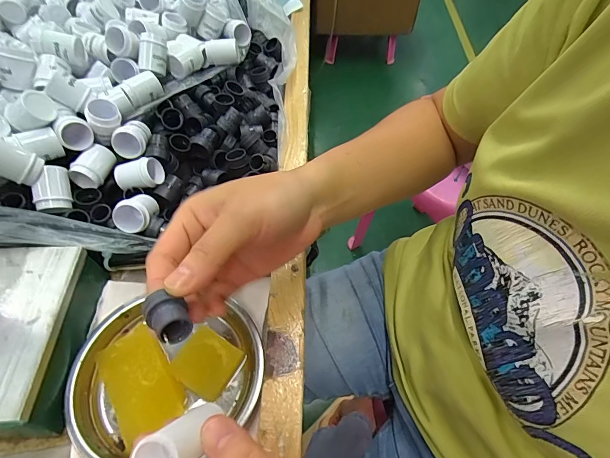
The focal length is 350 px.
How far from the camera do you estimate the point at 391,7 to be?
1.47 metres

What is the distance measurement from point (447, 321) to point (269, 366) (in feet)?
0.52

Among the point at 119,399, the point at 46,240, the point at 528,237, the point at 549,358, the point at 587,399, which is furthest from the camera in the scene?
the point at 46,240

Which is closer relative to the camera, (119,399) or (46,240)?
(119,399)

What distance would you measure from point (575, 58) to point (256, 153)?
258mm

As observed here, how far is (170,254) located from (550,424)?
241mm

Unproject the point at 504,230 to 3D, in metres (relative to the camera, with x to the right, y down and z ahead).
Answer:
(0.133, 0.002, 0.226)

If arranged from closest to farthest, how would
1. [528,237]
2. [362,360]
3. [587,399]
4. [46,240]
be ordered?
[587,399] < [528,237] < [46,240] < [362,360]

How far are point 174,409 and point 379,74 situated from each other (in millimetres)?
1717

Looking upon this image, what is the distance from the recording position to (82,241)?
0.920 ft

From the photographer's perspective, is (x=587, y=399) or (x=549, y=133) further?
(x=549, y=133)

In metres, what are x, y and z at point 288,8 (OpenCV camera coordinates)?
(-0.025, -0.349, 0.579)

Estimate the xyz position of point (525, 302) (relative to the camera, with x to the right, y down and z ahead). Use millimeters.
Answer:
(136, 46, 207)

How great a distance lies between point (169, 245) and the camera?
0.21 meters

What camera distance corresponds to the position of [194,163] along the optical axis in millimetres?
363

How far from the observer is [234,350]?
0.862 feet

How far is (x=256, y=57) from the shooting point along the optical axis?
0.43 m

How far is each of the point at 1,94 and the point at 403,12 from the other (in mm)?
1605

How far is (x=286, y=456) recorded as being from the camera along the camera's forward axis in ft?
0.70

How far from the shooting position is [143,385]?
245mm

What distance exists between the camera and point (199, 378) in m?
0.25

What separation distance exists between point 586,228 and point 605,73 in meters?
0.08

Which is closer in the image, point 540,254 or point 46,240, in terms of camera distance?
point 540,254
